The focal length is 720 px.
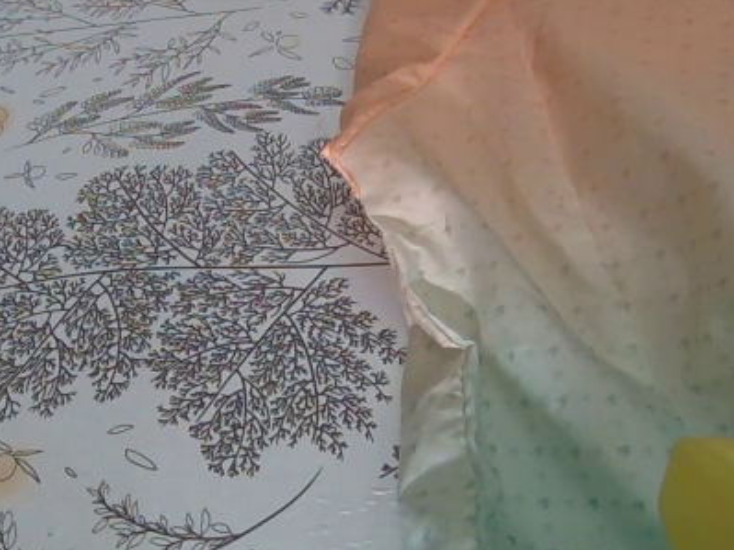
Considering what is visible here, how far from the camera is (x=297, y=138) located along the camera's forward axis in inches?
8.75

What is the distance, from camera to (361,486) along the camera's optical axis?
0.527 feet

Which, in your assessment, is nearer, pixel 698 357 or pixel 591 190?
pixel 698 357

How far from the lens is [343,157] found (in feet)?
0.595

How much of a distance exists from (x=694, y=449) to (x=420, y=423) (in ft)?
0.258

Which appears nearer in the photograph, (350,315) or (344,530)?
(344,530)

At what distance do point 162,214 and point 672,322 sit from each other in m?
0.136

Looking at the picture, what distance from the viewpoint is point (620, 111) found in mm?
185

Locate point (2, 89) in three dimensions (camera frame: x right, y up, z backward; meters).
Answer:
(-0.132, 0.067, -0.243)

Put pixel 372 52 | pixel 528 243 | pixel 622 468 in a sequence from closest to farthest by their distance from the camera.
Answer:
pixel 622 468 < pixel 528 243 < pixel 372 52

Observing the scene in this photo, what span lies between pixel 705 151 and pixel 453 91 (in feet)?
0.211

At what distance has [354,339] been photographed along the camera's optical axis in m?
0.181

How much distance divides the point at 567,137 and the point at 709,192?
0.123 feet

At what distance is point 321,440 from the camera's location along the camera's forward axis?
167mm

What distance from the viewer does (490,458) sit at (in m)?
0.160

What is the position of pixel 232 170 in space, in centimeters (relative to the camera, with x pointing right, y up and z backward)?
(-4.1, 3.2, -21.6)

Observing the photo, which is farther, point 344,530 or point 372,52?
point 372,52

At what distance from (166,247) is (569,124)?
0.374 feet

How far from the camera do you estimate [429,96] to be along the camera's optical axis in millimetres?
197

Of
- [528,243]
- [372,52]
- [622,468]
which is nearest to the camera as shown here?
[622,468]

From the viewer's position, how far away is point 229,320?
18.6 centimetres

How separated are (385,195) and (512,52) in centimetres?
6.4

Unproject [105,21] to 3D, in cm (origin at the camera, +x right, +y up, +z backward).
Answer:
(-10.2, 9.9, -26.4)
